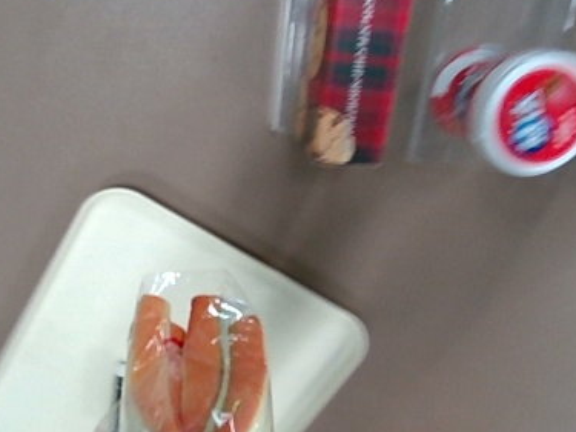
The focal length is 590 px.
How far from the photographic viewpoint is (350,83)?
336mm

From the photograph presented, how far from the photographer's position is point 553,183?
483 millimetres

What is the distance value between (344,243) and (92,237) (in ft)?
0.66

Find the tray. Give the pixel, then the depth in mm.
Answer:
[29,412], 511 mm

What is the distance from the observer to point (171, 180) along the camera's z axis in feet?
1.50

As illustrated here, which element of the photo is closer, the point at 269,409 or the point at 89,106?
the point at 269,409

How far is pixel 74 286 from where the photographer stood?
0.47m

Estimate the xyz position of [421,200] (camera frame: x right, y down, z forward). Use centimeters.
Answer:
(10.4, -1.1, 47.9)

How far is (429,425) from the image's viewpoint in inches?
21.74

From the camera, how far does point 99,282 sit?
1.558 ft

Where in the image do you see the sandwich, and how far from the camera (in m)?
(198, 428), 0.141 m

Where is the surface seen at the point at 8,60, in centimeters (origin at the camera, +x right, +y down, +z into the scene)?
(-20.1, -11.2, 41.8)

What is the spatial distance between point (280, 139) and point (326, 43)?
124 mm

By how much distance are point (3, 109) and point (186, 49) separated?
0.468 ft

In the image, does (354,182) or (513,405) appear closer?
(354,182)

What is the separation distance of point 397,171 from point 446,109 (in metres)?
0.12

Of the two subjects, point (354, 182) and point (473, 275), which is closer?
point (354, 182)

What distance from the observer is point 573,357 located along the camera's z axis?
540 millimetres

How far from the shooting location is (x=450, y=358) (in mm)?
530
